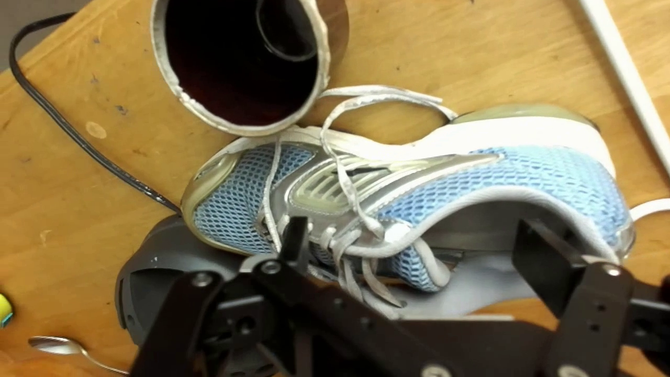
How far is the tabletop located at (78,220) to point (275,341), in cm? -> 34.7 cm
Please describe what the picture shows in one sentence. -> A black gripper is positioned over a light blue and white athletic shoe on a wooden surface, with a round open container, a spoon and a black cable nearby.
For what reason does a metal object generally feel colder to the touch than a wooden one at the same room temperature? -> Metal conducts heat away from the skin more quickly than wood does.
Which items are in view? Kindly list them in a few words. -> Shoe, round container, spoon, black cable, gripper, wooden surface
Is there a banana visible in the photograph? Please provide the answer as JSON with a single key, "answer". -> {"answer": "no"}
